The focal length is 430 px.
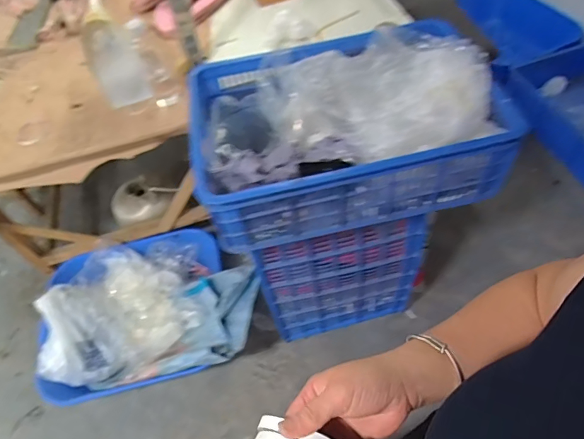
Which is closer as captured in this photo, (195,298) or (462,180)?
(462,180)

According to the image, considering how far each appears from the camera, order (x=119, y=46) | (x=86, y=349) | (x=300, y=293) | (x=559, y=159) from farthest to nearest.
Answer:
(x=559, y=159), (x=86, y=349), (x=300, y=293), (x=119, y=46)

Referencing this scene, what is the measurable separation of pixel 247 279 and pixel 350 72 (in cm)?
61.5

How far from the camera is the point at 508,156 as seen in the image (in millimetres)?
779

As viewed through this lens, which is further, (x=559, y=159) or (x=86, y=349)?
(x=559, y=159)

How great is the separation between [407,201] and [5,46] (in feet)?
3.903

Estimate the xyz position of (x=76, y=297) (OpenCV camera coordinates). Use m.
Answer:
(-0.660, 0.239, 1.303)

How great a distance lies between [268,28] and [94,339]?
1.004m

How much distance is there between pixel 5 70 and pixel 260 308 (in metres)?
0.970

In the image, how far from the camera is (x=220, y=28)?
1114mm

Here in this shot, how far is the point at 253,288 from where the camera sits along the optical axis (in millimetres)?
1201

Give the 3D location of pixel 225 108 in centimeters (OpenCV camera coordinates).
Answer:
(-14.6, -24.1, 93.9)

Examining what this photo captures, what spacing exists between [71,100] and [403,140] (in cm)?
80.3

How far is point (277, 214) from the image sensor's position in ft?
2.647

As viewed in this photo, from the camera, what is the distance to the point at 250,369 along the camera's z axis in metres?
1.330

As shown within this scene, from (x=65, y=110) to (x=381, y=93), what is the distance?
74.0cm

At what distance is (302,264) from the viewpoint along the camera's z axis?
39.71 inches

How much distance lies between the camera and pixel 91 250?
145.4 centimetres

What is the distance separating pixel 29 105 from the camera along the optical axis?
1043mm

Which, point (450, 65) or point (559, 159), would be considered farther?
point (559, 159)

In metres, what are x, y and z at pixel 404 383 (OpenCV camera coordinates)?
(0.093, 0.136, 0.359)

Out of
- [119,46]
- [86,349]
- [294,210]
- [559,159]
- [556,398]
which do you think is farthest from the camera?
[559,159]

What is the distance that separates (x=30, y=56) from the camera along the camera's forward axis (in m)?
1.168
